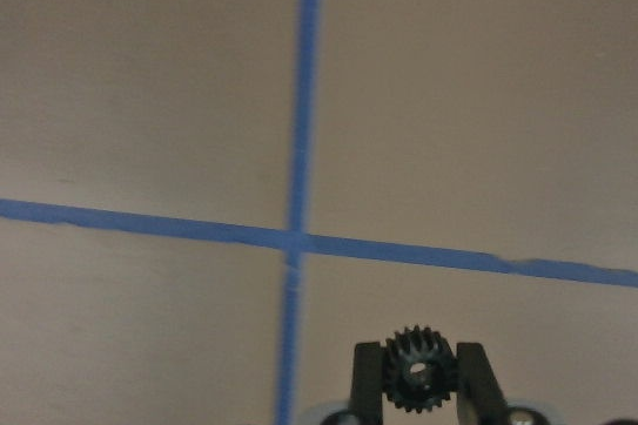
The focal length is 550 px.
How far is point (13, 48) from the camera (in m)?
0.282
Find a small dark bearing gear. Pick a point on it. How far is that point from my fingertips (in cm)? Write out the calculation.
Where the fingertips would meet: at (418, 378), depth ≈ 16.0 cm
Small dark bearing gear: at (418, 358), depth ≈ 15.2 cm
Ahead = object depth − fingertip depth = 15.2 − 16.0 = -0.8 cm
Right of the fingertips ≈ -0.1 cm
Down from the fingertips ≈ -0.8 cm
Total distance = √(ahead² + right² + down²) = √((-0.8)² + (-0.1)² + (-0.8)²) = 1.1 cm
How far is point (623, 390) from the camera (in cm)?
31.0
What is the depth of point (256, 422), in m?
0.309
